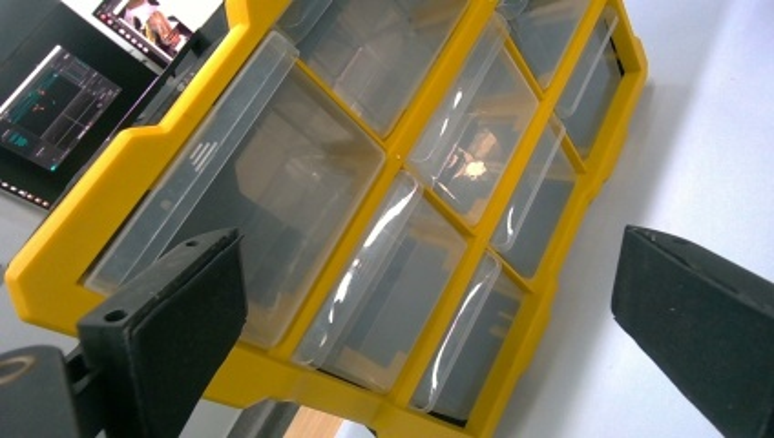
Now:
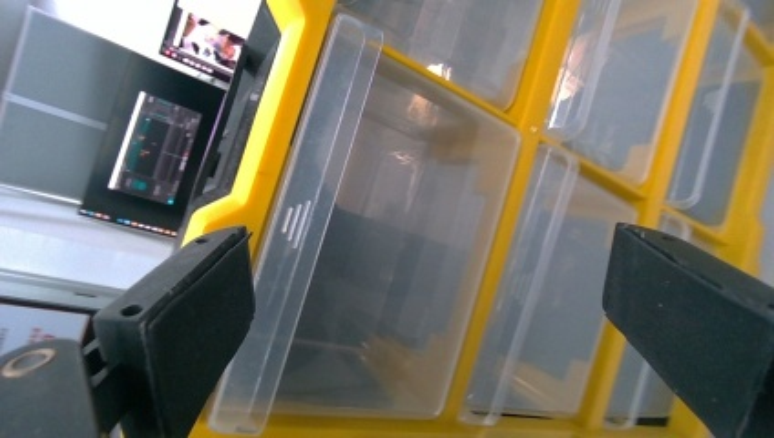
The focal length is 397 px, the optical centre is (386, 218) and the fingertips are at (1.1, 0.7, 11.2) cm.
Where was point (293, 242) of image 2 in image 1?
[195, 167]
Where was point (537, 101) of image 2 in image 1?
[405, 138]
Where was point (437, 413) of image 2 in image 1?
[272, 345]
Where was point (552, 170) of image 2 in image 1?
[404, 189]
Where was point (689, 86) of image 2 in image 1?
[520, 166]
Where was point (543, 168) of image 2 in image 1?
[399, 187]
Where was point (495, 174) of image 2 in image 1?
[362, 181]
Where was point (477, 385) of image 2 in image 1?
[307, 344]
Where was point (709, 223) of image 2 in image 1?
[521, 272]
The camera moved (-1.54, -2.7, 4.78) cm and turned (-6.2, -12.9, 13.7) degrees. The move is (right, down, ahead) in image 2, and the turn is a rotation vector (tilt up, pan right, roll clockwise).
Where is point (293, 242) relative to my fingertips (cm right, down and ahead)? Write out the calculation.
Match in image 1: (195, 167)
Lens distortion: small
With the camera's turn undone = (195, 167) rotated by (6.2, 12.9, -13.7) degrees = (283, 162)
Shift in y = 162 - 242 = -80 px
Pixels from centre = 162 - 218 = -56 px
Depth = (focal length * move down - pixels from centre * move ahead) / shift = (397 * (-2.7) - (-56) * 4.78) / (-80) = (-1071.9 - (-267.68)) / (-80) = -804.22 / (-80) = 10.1 cm
Right of the camera = (x - centre x) * depth / focal length = (293 - 386) * 10.1 / 397 = -2.4 cm
Down from the camera = (y - centre y) * depth / focal length = (242 - 218) * 10.1 / 397 = 0.6 cm
Offset = (right, down, depth) - fingertips = (-2.4, 0.6, 10.1) - (1.1, 0.7, 11.2) = (-3.5, -0.1, -1.1) cm
If I closed now, would that point be between the fingertips? maybe
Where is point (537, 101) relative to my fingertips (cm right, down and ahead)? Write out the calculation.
Match in image 1: (405, 138)
Lens distortion: small
With the camera's turn undone = (405, 138) rotated by (6.2, 12.9, -13.7) degrees = (472, 76)
Shift in x = 472 - 537 = -65 px
Pixels from centre = 472 - 386 = 86 px
Depth = (focal length * move right - pixels from centre * move ahead) / shift = (397 * (-1.54) - 86 * 4.78) / (-65) = (-611.38 - 411.08) / (-65) = -1022.46 / (-65) = 15.7 cm
Right of the camera = (x - centre x) * depth / focal length = (537 - 386) * 15.7 / 397 = 6.0 cm
Down from the camera = (y - centre y) * depth / focal length = (101 - 218) * 15.7 / 397 = -4.6 cm
Offset = (right, down, depth) - fingertips = (6.0, -4.6, 15.7) - (1.1, 0.7, 11.2) = (4.9, -5.3, 4.5) cm
If I closed now, would that point be between the fingertips? no
